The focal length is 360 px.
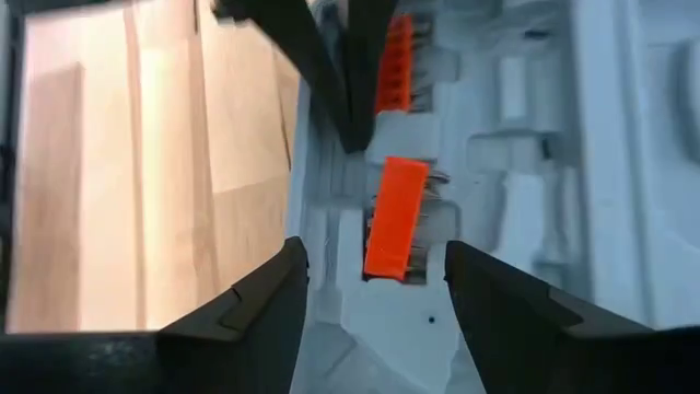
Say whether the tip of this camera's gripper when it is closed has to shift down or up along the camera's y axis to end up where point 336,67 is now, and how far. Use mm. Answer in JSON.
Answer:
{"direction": "up", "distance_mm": 68}

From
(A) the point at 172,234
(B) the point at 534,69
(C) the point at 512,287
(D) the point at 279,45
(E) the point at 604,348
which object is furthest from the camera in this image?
(A) the point at 172,234

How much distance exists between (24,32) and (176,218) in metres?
0.20

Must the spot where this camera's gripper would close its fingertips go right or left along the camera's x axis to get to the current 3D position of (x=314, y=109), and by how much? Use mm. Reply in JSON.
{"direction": "left", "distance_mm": 25}

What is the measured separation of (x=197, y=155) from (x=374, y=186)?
0.10 metres

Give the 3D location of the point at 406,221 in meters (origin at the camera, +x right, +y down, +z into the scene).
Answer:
(0.023, 0.009, 0.141)

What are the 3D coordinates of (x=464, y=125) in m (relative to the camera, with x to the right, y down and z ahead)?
(0.050, -0.032, 0.153)

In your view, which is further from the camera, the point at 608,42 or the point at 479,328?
the point at 608,42

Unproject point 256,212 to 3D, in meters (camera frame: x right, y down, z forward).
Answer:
(-0.046, 0.007, 0.180)

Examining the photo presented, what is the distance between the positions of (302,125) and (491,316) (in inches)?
4.18

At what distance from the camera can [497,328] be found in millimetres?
77

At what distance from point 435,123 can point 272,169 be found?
84mm

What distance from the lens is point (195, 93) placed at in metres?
0.20

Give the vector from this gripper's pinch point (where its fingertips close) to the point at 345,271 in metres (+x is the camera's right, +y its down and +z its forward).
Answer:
(-0.012, 0.012, 0.039)

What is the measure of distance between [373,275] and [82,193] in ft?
0.60

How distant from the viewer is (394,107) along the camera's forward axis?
0.519 ft

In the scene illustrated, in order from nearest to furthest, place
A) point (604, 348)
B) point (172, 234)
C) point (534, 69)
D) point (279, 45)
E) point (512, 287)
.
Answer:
point (604, 348) → point (512, 287) → point (279, 45) → point (534, 69) → point (172, 234)

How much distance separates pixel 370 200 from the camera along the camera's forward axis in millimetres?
155

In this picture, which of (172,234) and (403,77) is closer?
(403,77)

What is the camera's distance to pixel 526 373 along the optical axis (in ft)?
0.22

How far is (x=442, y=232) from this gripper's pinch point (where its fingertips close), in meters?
0.05

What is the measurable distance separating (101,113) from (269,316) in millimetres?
220

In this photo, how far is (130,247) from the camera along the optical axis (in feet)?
0.64

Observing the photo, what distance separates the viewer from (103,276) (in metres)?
0.20

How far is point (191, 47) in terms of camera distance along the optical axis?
21.2 centimetres

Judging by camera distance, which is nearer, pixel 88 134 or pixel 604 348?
pixel 604 348

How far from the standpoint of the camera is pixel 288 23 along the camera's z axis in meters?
0.12
